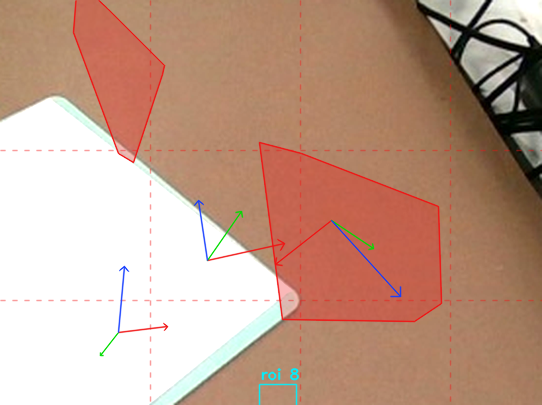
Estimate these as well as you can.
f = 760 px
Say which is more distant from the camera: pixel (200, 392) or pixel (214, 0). pixel (214, 0)
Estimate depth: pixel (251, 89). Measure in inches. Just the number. 20.9
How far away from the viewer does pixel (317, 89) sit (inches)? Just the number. 21.2
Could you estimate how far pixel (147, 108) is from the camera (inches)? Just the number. 19.9
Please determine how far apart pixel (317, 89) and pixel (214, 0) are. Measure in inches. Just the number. 4.9
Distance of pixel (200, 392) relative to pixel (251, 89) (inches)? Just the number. 9.4
